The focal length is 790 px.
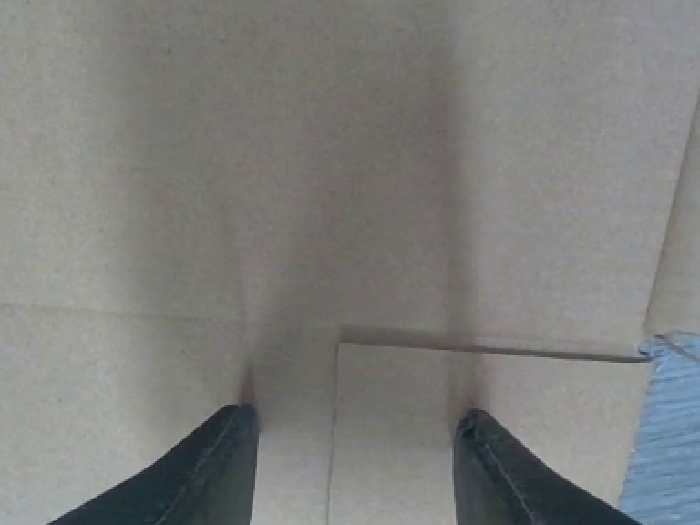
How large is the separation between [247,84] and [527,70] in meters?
0.05

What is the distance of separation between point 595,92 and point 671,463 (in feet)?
0.25

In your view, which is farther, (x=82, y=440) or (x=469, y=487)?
(x=82, y=440)

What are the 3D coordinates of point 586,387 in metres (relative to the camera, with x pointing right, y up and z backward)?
(0.045, -0.024, -0.148)

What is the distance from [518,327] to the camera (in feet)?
0.47

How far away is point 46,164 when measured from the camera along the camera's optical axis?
0.14 meters

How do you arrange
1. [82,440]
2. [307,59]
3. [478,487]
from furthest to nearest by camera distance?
[82,440]
[307,59]
[478,487]

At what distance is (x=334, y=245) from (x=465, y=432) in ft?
0.13

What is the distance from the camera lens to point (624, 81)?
5.10 inches

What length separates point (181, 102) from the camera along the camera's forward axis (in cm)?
13.4

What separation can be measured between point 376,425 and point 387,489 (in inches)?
0.61

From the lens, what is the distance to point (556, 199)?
0.14m

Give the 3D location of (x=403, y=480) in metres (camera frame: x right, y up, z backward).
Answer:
(0.011, -0.044, -0.157)

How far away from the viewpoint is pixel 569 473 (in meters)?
0.15

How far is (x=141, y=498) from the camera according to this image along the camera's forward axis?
0.10 meters

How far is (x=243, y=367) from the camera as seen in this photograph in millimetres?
150

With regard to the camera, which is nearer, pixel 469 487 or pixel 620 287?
pixel 469 487

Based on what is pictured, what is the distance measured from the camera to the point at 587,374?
14.7cm

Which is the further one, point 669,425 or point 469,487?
point 669,425

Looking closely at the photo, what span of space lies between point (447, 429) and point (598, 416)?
0.03 metres

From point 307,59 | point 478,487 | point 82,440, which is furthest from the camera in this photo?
point 82,440

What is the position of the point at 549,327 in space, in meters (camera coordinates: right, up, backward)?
(0.037, -0.012, -0.144)

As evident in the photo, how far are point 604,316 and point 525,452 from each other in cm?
4.0
